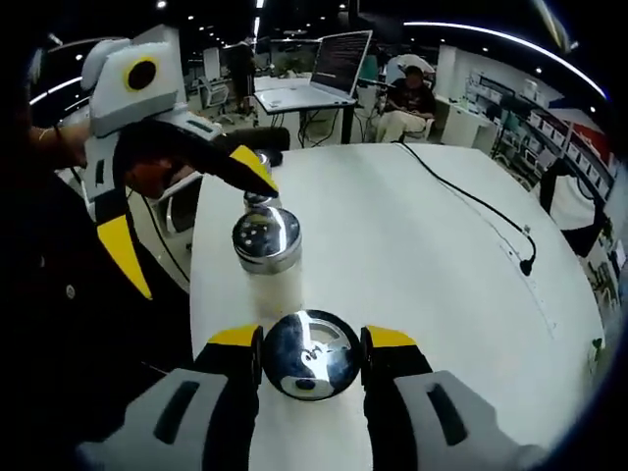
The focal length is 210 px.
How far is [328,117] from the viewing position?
81.18 inches

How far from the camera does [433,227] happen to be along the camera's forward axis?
0.333 meters

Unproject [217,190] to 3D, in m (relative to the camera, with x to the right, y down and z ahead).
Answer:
(-0.196, -0.093, 0.396)

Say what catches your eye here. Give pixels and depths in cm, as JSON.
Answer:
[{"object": "seasoning bottle", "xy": [309, 354], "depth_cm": 9.6}, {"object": "white table", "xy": [422, 255], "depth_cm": 28.9}]

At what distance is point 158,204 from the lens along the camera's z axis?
0.653 metres

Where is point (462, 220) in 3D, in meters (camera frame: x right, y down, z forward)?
(0.320, -0.031, 0.350)

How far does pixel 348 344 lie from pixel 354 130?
213.5cm

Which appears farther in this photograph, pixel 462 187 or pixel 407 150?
pixel 407 150

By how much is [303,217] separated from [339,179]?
0.140 m

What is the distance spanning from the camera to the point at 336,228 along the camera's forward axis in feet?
1.071

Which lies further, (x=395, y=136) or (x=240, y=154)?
(x=395, y=136)

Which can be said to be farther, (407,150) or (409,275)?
(407,150)

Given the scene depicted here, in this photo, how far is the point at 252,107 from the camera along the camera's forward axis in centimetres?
286.7

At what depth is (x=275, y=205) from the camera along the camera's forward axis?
24.1 centimetres

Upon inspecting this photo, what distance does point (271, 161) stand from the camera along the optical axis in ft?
1.466

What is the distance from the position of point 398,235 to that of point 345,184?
0.513 feet

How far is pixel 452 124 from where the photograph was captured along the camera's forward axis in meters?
2.323

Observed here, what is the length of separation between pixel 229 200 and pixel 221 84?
3935 mm
